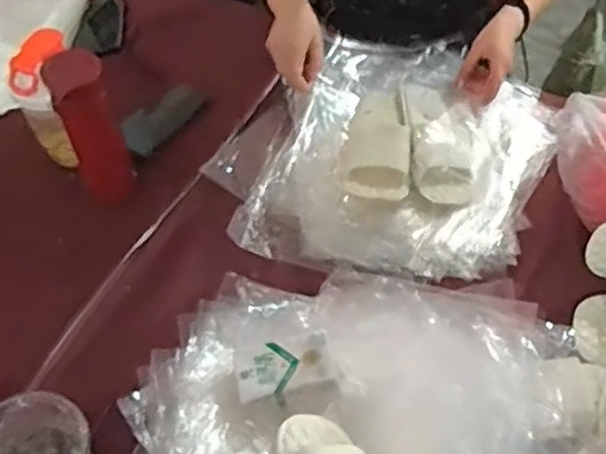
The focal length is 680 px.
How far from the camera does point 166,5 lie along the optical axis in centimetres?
115.0

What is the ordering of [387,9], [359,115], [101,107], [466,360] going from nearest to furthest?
[466,360] < [101,107] < [359,115] < [387,9]

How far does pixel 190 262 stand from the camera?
907 mm

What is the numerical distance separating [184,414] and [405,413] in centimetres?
23.3

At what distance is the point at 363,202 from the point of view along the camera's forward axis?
94.3 cm

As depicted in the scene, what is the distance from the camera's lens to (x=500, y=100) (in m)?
1.06

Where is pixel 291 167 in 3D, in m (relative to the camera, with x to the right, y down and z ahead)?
(-0.012, -0.084, 0.980)

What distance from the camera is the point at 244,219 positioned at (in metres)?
0.93

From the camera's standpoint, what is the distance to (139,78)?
112.2 centimetres

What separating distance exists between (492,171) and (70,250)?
0.59 meters

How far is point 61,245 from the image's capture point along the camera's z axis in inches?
36.68

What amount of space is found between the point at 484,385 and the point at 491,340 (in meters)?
0.05

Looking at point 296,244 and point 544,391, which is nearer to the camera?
point 544,391

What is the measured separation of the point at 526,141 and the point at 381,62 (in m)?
0.27

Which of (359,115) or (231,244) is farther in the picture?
(359,115)

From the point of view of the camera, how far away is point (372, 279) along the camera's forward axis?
83.2 centimetres

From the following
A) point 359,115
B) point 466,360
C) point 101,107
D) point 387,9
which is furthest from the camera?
point 387,9

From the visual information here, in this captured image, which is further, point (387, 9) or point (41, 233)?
point (387, 9)

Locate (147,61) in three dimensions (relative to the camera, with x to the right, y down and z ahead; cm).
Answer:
(-23.6, -25.9, 112.9)

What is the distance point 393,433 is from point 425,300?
16.2cm

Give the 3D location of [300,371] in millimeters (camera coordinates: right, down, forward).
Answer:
(-1, 159, 752)

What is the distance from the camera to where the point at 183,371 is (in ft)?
2.56

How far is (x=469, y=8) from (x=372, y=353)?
72.7 centimetres
